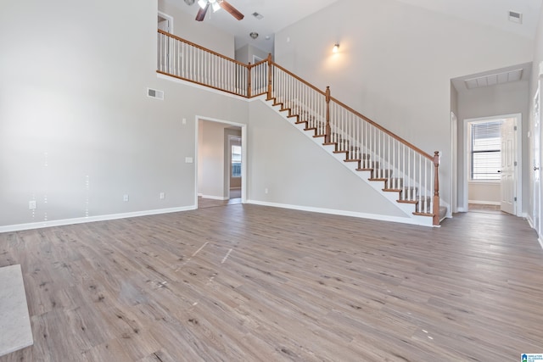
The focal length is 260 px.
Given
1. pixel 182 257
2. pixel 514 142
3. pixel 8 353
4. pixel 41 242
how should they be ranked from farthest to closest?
pixel 514 142 → pixel 41 242 → pixel 182 257 → pixel 8 353

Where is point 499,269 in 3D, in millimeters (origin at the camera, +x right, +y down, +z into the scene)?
(2109, 817, 2387)

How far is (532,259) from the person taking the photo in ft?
8.70

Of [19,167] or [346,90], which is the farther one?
[346,90]

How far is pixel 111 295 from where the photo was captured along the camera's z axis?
73.0 inches

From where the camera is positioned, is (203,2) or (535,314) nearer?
(535,314)

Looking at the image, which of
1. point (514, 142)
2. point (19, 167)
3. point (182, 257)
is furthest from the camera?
point (514, 142)

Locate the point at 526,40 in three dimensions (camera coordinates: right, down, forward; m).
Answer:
(4.18, -2.31, 4.23)

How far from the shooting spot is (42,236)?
3529mm

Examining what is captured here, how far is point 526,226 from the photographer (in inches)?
167

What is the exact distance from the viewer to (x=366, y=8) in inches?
233

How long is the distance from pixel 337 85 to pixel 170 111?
13.3 feet

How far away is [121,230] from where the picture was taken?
3916 mm

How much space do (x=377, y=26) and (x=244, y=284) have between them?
6207mm

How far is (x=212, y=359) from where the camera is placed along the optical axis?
4.02ft

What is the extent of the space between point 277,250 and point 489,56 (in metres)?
5.05

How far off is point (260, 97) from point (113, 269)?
558 cm

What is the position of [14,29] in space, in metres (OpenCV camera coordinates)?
(-3.85, -2.28, 3.87)

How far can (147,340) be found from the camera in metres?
1.36

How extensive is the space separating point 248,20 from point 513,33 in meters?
6.03

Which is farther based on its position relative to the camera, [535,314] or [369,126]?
[369,126]

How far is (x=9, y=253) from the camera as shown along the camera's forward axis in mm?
2797

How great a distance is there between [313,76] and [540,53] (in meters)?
4.51
